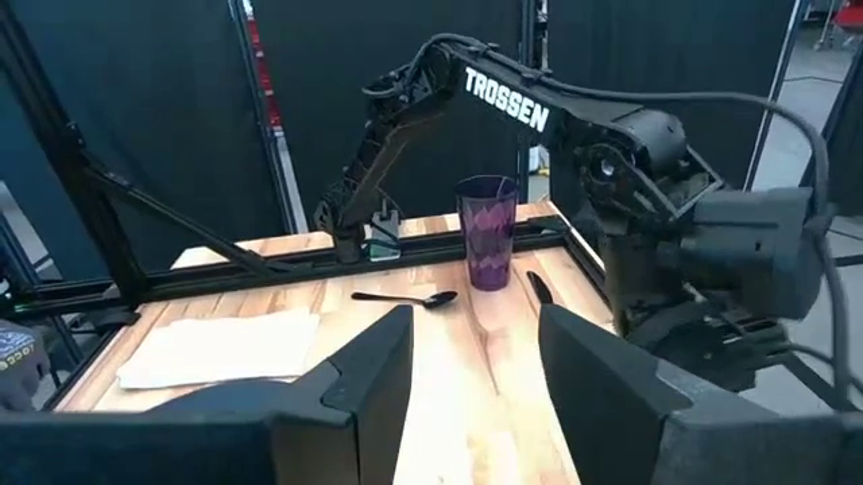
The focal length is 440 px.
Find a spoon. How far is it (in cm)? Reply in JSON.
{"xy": [445, 297], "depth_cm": 64.5}
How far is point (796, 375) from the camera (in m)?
1.39
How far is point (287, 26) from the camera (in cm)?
125.3
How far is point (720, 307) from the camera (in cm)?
29.2
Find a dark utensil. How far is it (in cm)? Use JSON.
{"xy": [541, 288], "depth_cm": 65.3}
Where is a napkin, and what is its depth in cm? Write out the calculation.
Pixel: (217, 349)
Edge pixels: (131, 358), (312, 341)
Span in pixels = sqrt((312 - 131)**2 + (358 - 341)**2) = 182 px
True span ~ 25.5 cm
Depth = focal length * true span / span in pixels = 440 * 25.5 / 182 = 61.6 cm
